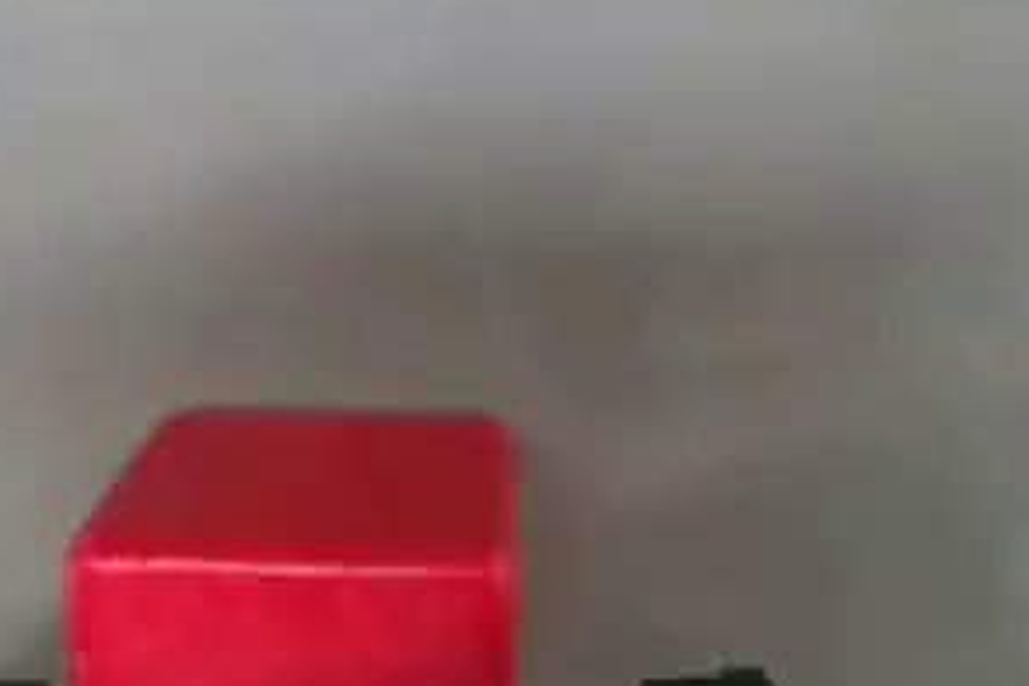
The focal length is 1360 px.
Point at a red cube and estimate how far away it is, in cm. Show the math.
Location: (292, 575)
Endpoints: (72, 672), (513, 683)
Size in pixels = sqrt((513 - 72)**2 + (683 - 672)**2) = 441 px
True size ~ 4.3 cm
Distance from the camera = focal length * true size / size in pixels = 1360 * 4.3 / 441 = 13.3 cm
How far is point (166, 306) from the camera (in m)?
0.18
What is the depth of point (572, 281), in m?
0.18
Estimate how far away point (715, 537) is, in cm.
18.9
